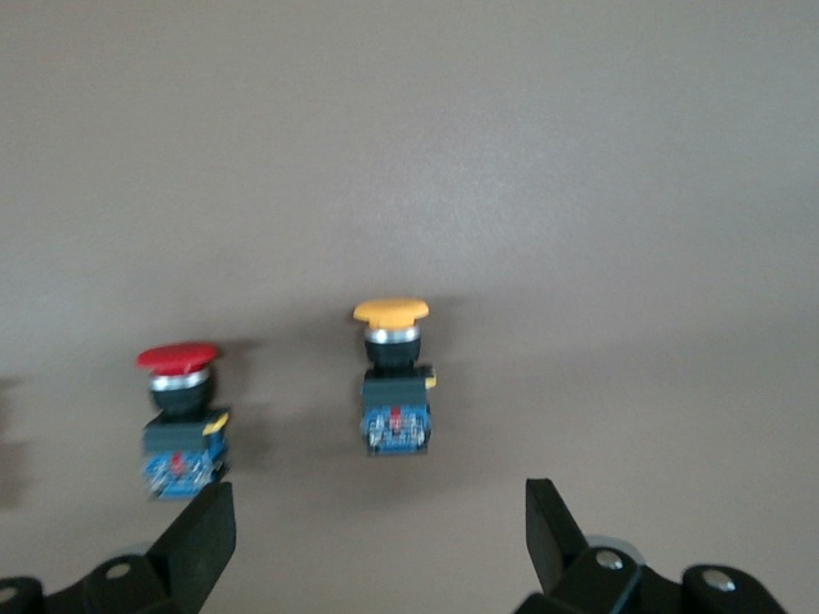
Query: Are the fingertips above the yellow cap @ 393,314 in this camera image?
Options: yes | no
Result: no
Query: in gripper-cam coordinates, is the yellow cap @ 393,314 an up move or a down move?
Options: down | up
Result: up
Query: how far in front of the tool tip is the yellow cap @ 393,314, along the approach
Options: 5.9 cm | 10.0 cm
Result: 10.0 cm
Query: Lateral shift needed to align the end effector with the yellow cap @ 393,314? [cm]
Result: right 0.2 cm
